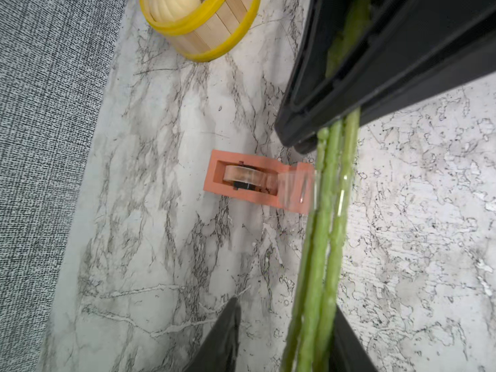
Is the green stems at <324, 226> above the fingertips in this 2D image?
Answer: Yes.
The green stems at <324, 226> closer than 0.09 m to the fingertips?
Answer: Yes.
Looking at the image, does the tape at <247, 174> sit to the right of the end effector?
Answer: No.
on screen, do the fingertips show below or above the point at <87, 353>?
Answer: Above.
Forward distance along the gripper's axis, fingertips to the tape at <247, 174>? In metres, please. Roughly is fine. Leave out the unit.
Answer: 0.13
